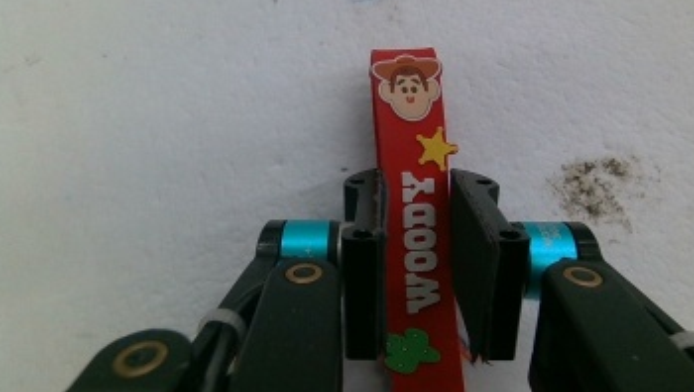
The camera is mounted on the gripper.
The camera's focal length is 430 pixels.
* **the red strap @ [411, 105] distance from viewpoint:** 8.9 centimeters.
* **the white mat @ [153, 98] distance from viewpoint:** 12.5 centimeters.
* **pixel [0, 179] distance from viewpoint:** 12.2 centimeters.
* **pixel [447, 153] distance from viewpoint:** 8.9 centimeters.
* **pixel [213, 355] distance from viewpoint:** 6.2 centimeters.
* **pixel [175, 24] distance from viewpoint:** 13.0 centimeters.
